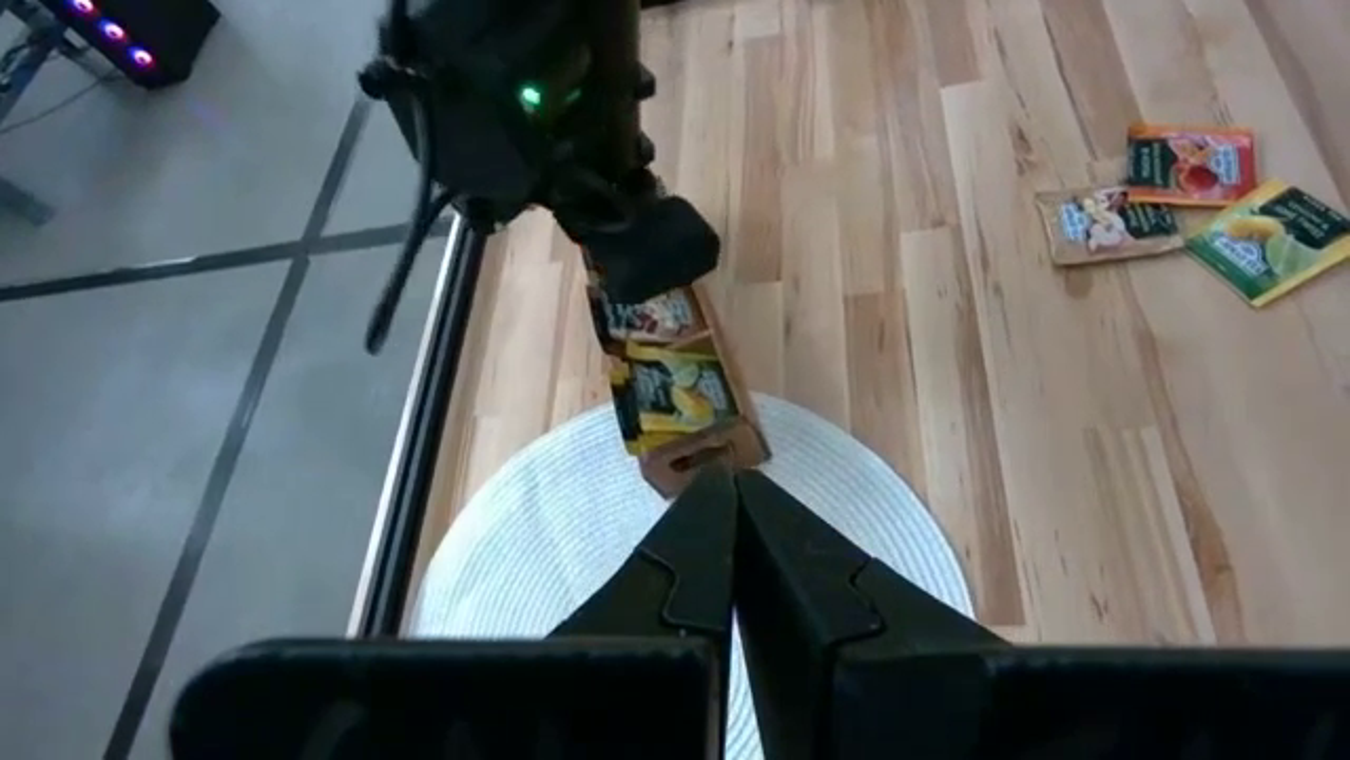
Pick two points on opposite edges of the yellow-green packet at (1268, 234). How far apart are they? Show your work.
Physical size ≈ 6.7 cm
Endpoints: (1243, 197), (1302, 284)
Apparent size = √((1302 − 1243)² + (284 − 197)²) = 105 px
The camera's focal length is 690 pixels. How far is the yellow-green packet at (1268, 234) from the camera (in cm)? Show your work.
Distance = focal length × physical size ÷ apparent size = 690 × 6.7 ÷ 105 = 44.0 cm
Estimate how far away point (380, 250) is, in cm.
204.7
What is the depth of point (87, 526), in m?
1.88
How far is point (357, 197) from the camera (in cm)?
220.6
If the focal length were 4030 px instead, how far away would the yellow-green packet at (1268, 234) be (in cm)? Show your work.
Distance = focal length × physical size ÷ apparent size = 4030 × 6.7 ÷ 105 = 257.2 cm
